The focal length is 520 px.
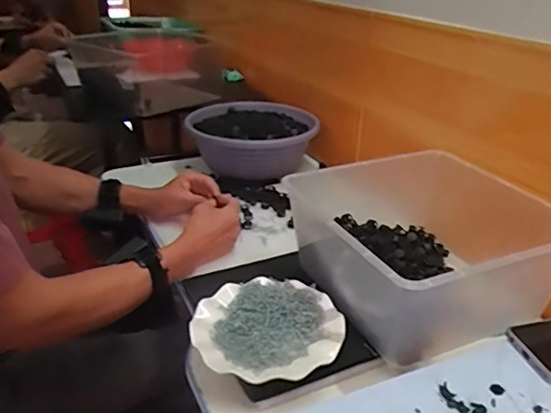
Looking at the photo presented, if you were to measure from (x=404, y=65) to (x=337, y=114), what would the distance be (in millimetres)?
181

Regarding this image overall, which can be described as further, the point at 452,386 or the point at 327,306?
the point at 327,306

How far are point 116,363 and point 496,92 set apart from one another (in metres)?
0.81

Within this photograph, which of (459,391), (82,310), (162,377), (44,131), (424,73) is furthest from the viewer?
(44,131)

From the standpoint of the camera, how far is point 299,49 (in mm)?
1559

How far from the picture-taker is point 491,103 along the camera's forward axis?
0.97 metres

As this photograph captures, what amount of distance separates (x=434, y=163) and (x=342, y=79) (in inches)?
11.79

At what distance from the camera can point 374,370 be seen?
627 millimetres

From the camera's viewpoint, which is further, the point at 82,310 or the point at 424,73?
the point at 424,73

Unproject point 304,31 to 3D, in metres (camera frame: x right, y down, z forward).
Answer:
(0.086, -0.518, 1.542)

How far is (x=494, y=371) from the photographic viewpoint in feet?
1.76

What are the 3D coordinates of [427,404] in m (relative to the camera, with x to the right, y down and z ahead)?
(0.145, 0.188, 0.495)

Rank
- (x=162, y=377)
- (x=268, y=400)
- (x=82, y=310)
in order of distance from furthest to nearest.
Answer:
(x=162, y=377) → (x=82, y=310) → (x=268, y=400)

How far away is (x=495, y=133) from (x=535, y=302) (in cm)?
37.6

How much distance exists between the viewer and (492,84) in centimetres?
95.8

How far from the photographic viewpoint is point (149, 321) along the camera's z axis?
96.0 centimetres

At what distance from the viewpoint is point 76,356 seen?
75.6 cm

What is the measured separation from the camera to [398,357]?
60.7cm

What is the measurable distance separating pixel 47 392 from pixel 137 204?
1.094 ft

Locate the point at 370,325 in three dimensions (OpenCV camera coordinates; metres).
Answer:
(0.117, 0.146, 0.639)

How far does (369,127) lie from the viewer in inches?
41.38

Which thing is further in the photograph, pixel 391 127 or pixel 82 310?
pixel 391 127

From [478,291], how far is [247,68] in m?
0.99
